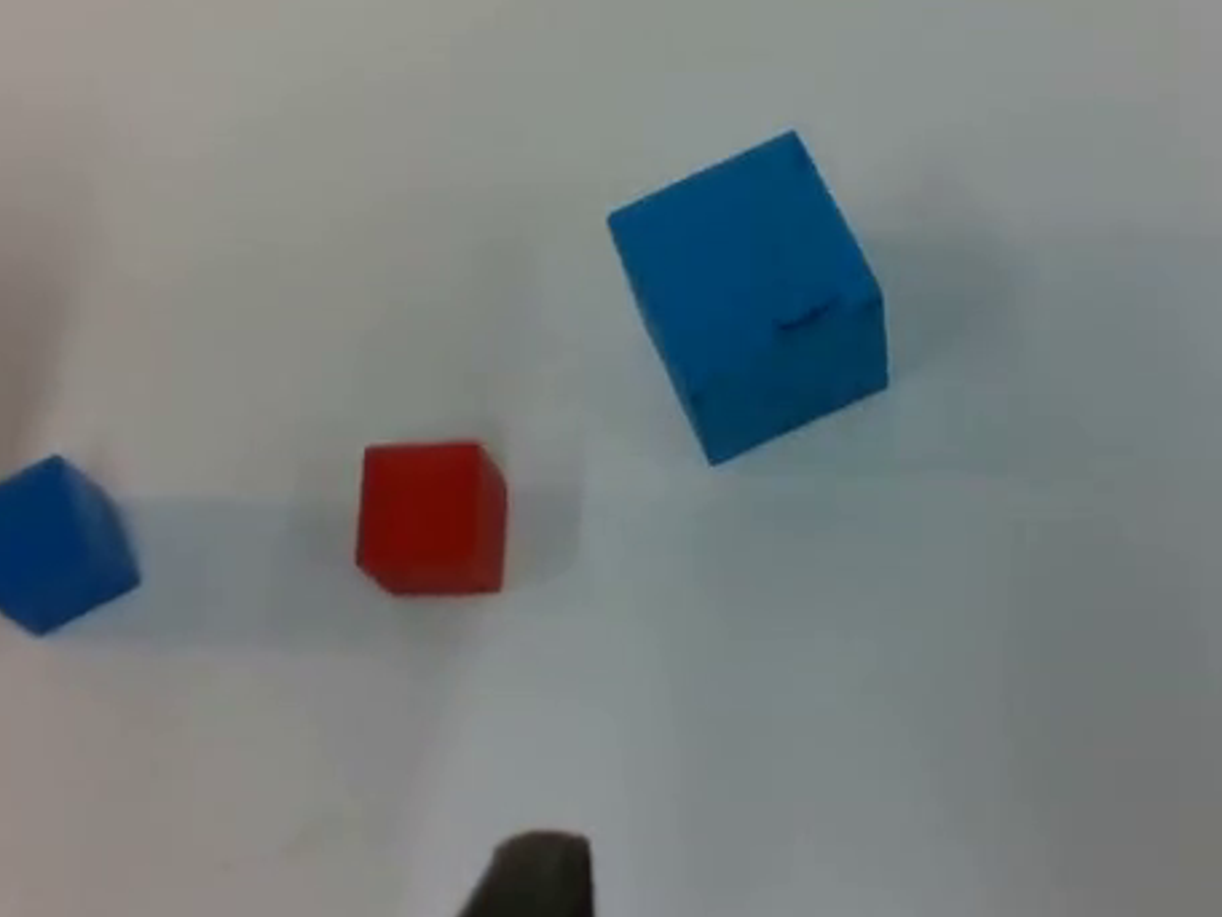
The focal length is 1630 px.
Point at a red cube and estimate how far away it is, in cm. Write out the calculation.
Pixel: (430, 518)
Edge pixels: (357, 518), (507, 518)
Span in pixels = 507 − 357 = 150 px
True span ≈ 3.7 cm
Distance from the camera = focal length × true span ÷ span in pixels = 1630 × 3.7 ÷ 150 = 40.2 cm
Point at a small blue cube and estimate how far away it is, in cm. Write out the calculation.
Pixel: (52, 548)
Edge pixels: (11, 478), (83, 615)
Span in pixels = √((83 − 11)² + (615 − 478)²) = 155 px
True span ≈ 3.9 cm
Distance from the camera = focal length × true span ÷ span in pixels = 1630 × 3.9 ÷ 155 = 41.0 cm
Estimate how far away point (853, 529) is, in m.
0.397
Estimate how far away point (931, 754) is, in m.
0.372
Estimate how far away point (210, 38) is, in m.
0.490
